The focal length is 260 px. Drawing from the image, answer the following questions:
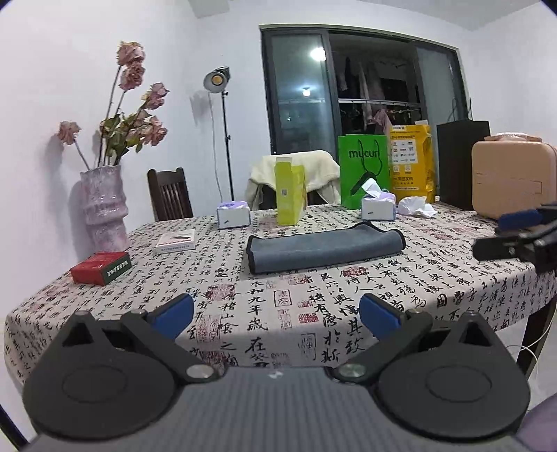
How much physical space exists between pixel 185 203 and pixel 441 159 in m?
1.360

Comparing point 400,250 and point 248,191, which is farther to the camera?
point 248,191

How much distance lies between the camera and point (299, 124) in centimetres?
235.8

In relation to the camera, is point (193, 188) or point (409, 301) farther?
point (193, 188)

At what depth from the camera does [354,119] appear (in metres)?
3.160

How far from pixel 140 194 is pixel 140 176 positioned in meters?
0.080

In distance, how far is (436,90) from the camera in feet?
7.310

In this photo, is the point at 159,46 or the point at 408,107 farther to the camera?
the point at 408,107

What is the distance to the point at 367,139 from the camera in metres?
0.871

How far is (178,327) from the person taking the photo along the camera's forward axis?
118mm

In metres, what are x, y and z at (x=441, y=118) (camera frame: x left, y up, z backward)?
(-1.858, 1.281, -2.307)

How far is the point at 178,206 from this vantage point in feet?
4.551

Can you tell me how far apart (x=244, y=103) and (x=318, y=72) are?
816 mm

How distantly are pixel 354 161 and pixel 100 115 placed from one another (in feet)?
3.018

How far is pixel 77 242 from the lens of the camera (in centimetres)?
57.2

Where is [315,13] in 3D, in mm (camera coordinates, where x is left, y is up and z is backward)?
(-390, 2224, -1926)

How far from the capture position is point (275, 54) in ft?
6.969

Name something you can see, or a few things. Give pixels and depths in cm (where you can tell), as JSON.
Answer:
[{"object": "tan case", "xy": [512, 177]}, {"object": "grey towel", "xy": [326, 249], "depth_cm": 44.9}, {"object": "lime carton", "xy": [291, 195], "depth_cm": 73.8}, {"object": "white box", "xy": [176, 242], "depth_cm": 60.6}, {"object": "red box", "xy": [101, 268], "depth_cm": 41.7}, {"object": "calligraphy-print cloth", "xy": [279, 299], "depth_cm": 35.2}]
